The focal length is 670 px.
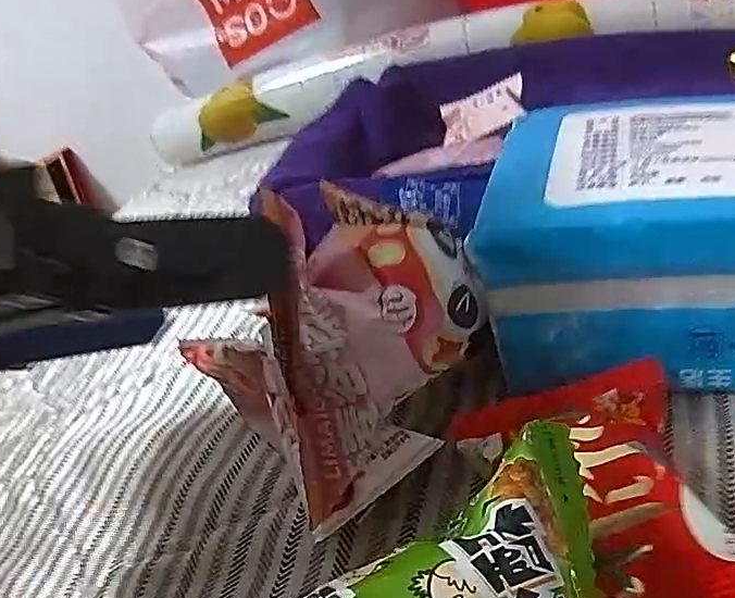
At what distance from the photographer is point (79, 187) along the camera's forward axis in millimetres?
853

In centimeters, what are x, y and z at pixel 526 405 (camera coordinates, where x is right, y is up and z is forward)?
(3.9, -2.6, 16.2)

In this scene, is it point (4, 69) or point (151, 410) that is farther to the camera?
point (4, 69)

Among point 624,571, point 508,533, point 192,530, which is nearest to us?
point 508,533

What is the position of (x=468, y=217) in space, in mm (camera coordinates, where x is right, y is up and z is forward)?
(33, 28, 222)

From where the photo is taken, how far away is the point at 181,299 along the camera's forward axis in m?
0.126

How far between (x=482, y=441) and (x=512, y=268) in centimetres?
4.4

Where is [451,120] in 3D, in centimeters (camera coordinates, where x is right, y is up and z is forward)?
(4.6, 10.5, 37.9)

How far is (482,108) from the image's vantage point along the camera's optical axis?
0.358m

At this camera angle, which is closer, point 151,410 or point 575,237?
point 575,237

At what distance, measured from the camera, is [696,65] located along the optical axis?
0.360 meters

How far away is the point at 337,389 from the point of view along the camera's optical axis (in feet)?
0.514

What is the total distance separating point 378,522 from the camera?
0.168 meters

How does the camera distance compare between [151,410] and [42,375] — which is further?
[42,375]

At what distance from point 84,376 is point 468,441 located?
0.219m

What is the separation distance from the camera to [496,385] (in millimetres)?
198

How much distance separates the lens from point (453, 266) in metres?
0.169

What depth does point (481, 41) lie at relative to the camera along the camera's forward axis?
0.419 m

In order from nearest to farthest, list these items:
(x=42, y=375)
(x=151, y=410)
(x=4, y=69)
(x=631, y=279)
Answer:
(x=631, y=279), (x=151, y=410), (x=42, y=375), (x=4, y=69)

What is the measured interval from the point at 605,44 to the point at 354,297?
1.036 ft

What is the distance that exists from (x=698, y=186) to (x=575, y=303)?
0.044 meters

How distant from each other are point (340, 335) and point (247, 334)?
0.133 meters

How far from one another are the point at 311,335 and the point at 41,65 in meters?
0.787
